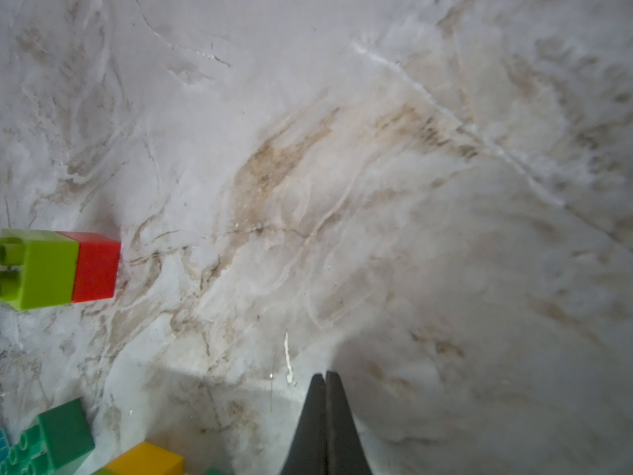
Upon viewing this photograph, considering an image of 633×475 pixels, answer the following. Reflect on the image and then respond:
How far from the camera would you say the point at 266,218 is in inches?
4.60

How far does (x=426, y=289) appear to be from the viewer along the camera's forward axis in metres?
0.09

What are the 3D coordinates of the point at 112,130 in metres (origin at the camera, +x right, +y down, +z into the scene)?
(-0.128, -0.063, 0.172)

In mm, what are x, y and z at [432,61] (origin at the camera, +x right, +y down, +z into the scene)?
(40, -56, 89)

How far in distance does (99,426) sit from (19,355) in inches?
4.42

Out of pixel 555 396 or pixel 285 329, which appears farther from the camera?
pixel 285 329

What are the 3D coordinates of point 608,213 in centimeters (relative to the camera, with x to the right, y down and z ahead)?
(7.8, -0.6, 6.8)

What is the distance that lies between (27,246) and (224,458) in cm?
12.7

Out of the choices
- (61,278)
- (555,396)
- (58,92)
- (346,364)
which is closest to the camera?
(555,396)

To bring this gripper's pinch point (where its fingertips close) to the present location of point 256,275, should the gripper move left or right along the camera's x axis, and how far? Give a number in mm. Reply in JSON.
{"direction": "left", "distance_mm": 30}

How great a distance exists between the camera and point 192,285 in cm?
13.5

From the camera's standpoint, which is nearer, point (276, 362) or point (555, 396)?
point (555, 396)

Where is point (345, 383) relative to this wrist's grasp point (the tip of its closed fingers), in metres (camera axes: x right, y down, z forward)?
(0.007, 0.000, 0.003)

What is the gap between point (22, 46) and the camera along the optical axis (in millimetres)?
237

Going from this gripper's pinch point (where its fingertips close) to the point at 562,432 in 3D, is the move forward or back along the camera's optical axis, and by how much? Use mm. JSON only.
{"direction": "back", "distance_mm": 25}

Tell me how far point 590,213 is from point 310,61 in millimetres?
106

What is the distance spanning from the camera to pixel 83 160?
18.6 cm

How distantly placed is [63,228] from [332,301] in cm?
20.8

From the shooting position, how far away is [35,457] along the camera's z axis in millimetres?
156

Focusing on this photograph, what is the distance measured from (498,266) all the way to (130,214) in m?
0.18

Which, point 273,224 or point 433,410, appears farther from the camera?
point 273,224

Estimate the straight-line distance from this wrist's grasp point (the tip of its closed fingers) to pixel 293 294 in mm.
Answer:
34

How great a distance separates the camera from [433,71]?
0.09 m

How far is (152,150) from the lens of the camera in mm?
153

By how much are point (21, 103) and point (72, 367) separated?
0.694 feet

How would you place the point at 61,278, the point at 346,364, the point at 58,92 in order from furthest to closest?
the point at 58,92 > the point at 61,278 > the point at 346,364

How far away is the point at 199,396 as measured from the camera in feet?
0.43
